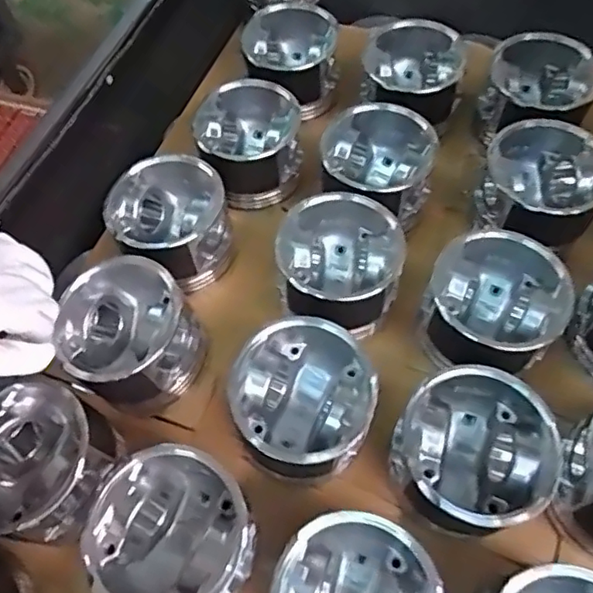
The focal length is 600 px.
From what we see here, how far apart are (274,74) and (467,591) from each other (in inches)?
20.14

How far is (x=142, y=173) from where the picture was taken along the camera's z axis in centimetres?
57.1

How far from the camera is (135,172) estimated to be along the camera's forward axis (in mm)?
567

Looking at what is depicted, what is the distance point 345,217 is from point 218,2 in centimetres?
40.2

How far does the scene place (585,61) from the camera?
60.3 cm

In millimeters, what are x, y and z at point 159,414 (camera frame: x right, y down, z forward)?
(-125, 107, 550)

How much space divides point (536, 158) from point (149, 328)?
41.4 centimetres

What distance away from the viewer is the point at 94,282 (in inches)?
20.53

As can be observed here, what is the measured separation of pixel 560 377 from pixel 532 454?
5.78 inches

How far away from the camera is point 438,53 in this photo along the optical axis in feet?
2.102

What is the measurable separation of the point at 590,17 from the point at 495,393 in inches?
20.35

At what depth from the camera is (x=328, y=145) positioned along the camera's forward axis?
0.593 meters

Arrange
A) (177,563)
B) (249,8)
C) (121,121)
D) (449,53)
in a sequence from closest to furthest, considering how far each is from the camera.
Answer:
1. (177,563)
2. (449,53)
3. (249,8)
4. (121,121)

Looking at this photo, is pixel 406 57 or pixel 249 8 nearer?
pixel 406 57

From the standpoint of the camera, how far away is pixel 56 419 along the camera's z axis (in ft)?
1.666

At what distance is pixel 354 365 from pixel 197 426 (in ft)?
0.555

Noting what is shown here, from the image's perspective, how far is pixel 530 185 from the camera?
626 millimetres

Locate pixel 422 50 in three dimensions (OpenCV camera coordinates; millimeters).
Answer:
(141, -276, 665)

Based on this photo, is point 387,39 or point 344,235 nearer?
point 344,235

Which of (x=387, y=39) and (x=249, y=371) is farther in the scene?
(x=387, y=39)

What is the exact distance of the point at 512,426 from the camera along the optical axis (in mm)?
466

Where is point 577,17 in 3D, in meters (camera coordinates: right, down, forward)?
(0.348, -0.347, 0.738)

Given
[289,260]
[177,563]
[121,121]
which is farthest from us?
[121,121]
